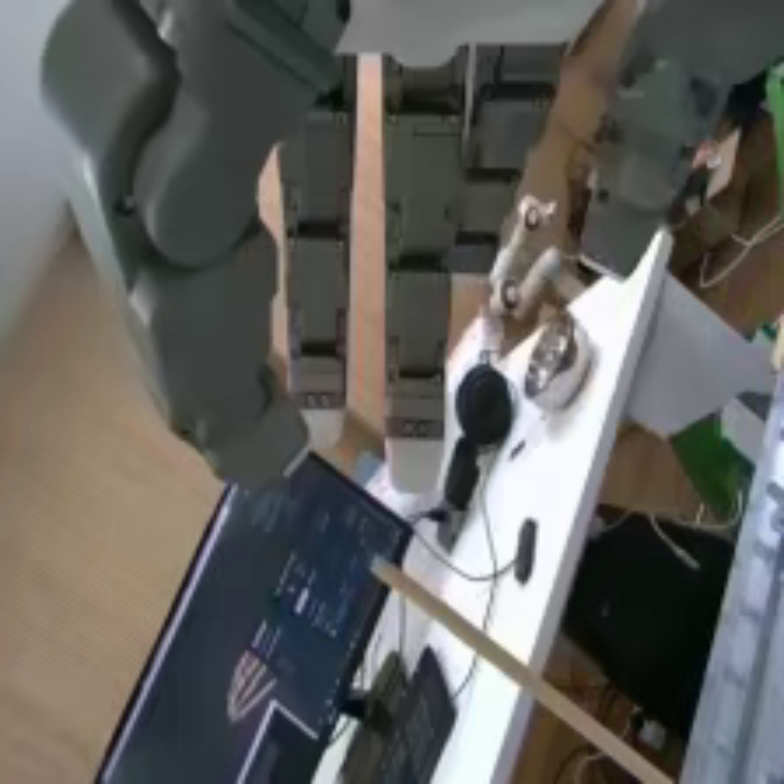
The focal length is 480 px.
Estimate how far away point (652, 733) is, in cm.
115.3
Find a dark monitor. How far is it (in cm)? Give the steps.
Position in the image: (264, 614)
Opposite edges: (175, 606), (347, 684)
Size in pixels = sqrt((347 - 175)^2 + (684 - 606)^2) = 189 px
True size: about 31.3 cm
Depth = focal length * true size / size in pixels = 480 * 31.3 / 189 = 79.5 cm
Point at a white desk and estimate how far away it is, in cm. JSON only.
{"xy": [568, 456], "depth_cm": 60.7}
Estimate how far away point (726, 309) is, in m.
1.631
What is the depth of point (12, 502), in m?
2.292
